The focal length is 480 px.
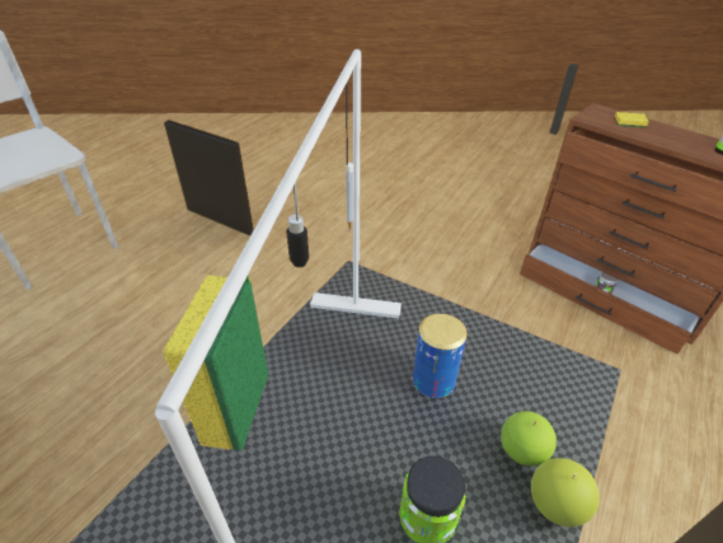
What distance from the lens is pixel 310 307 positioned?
0.868m

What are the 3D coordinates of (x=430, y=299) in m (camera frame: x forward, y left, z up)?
(0.890, -0.127, -0.052)

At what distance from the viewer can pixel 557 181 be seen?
1.875 meters

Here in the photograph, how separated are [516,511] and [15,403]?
5.526ft

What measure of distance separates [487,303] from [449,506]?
5.040 ft

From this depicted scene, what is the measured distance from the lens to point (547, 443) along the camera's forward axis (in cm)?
61.4

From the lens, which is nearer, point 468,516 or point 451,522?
point 451,522

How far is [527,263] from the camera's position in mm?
2036

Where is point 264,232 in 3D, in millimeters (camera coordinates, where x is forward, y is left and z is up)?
(306, 61, 25)

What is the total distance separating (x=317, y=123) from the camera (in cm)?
42.3

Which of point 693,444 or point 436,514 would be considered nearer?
point 436,514

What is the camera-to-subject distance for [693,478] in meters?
1.436

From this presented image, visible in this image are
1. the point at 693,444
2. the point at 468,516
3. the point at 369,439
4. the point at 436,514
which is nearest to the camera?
the point at 436,514

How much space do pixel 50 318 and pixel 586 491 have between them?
2.002 metres

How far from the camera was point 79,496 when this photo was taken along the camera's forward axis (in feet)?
4.506

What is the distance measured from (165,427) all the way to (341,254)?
2.006 metres

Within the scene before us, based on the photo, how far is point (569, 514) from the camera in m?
0.552

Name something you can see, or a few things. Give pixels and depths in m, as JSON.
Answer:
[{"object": "can", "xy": [439, 355], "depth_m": 0.659}, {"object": "plug", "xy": [297, 242], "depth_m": 0.406}, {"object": "sponge", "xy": [224, 368], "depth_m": 0.268}, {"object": "jar", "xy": [432, 500], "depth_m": 0.520}]
